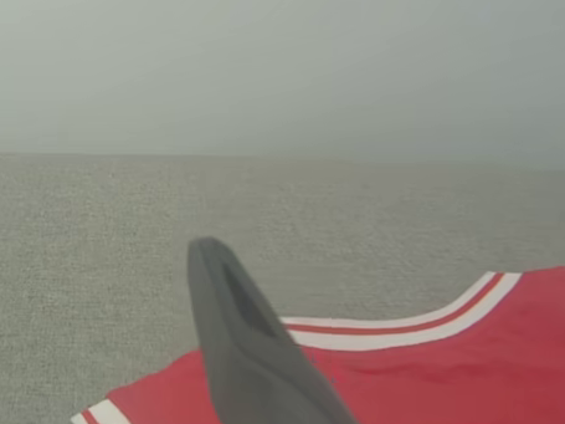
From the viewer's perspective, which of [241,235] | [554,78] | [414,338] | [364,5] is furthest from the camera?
[554,78]

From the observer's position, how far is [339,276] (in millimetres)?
359

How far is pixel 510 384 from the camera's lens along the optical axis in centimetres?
30.5

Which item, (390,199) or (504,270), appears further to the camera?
(390,199)

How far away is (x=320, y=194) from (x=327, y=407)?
1.226 feet

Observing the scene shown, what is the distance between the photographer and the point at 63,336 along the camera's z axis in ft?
0.90

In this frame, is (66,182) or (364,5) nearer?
(66,182)

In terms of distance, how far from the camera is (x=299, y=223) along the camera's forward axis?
1.328 ft

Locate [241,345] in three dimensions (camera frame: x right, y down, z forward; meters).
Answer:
(-0.005, 0.017, 0.081)

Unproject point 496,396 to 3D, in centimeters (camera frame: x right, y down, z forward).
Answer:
(8.9, 8.0, 29.8)

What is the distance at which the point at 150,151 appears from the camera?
26.52 inches

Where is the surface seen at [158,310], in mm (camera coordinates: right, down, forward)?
(-61, 50, 303)

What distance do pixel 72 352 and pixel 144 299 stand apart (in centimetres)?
5.2

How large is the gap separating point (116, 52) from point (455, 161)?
1.340 feet

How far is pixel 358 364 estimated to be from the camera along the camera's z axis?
29.9cm

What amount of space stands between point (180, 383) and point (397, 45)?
515 mm

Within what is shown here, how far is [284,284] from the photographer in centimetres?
34.2

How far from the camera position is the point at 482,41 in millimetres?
710

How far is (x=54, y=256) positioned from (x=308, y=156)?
439 mm

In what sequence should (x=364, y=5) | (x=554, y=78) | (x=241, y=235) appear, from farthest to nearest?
1. (x=554, y=78)
2. (x=364, y=5)
3. (x=241, y=235)

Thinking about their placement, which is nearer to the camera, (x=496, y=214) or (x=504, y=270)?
(x=504, y=270)

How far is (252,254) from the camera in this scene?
1.188 ft

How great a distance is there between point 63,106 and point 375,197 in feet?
1.14
